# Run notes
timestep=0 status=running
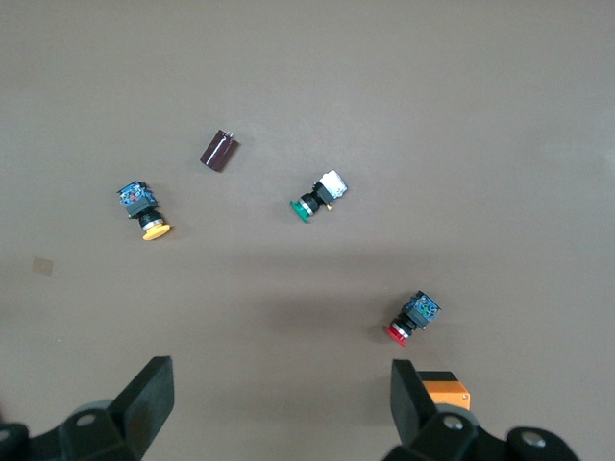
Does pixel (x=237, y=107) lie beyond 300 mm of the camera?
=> Yes
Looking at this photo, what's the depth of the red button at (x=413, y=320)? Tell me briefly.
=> Close to 525 mm.
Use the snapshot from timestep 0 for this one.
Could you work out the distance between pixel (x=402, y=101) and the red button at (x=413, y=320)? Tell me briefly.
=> It comes to 309 mm.
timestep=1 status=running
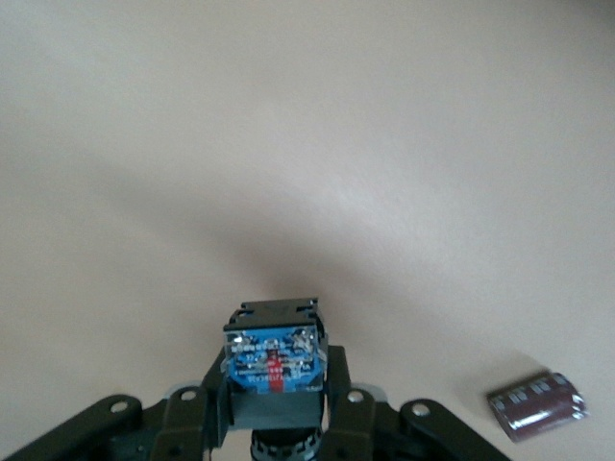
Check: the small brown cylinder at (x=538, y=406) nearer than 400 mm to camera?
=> Yes
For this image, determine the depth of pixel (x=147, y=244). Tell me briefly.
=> Somewhere near 279 mm.
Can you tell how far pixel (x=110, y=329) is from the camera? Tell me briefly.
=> That's 284 mm.
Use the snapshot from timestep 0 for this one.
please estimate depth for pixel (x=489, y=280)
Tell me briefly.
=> Maybe 546 mm.
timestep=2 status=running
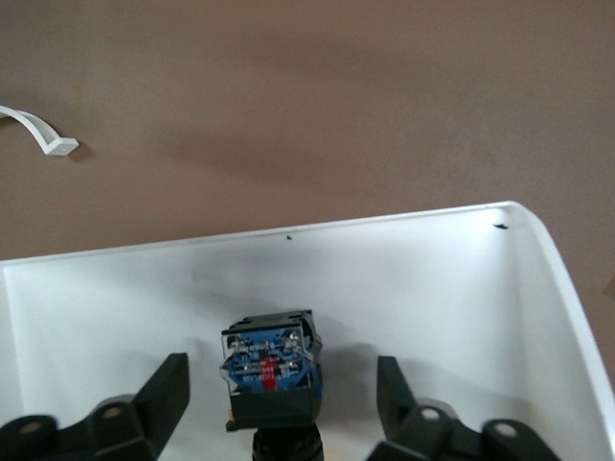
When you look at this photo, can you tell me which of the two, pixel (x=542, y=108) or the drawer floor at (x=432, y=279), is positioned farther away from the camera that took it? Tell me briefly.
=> That would be pixel (x=542, y=108).
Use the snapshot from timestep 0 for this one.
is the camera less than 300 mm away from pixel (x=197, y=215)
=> No
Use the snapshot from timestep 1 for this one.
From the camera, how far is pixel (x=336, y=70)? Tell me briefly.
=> Maybe 266 mm.
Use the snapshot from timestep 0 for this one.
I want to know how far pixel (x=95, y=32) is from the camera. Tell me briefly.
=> About 513 mm from the camera.
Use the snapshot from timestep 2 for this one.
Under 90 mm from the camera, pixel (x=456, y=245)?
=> No
